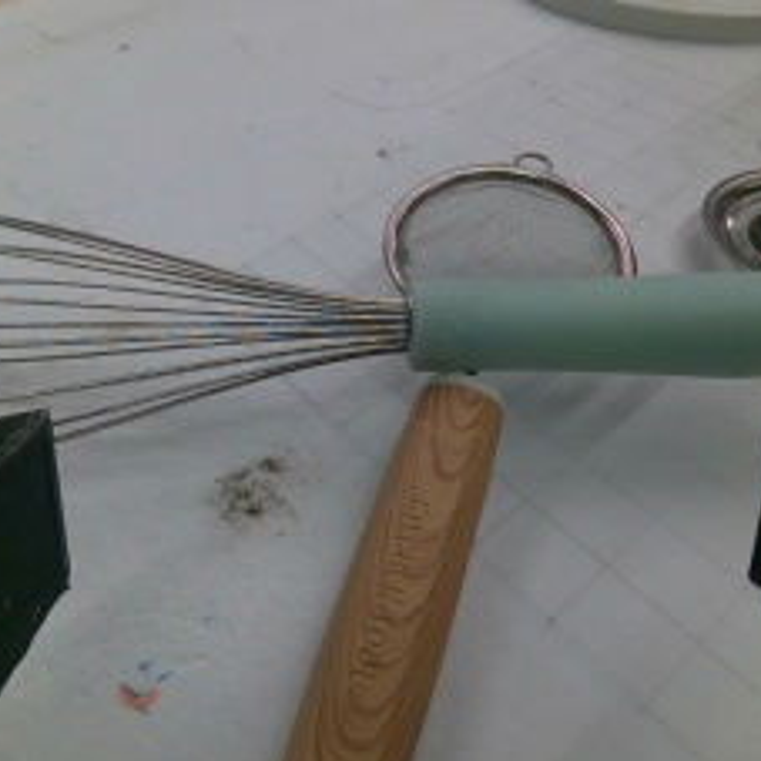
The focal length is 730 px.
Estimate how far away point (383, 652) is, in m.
0.136
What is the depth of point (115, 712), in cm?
14.9
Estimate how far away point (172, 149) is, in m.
0.286
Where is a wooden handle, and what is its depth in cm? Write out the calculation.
Location: (390, 621)
Edge pixels: (348, 584), (450, 618)
Apparent span = √((450 − 348)² + (618 − 584)²) = 108 px
Physical span ≈ 2.1 cm
Depth = focal length × physical span / apparent span = 730 × 2.1 / 108 = 14.2 cm
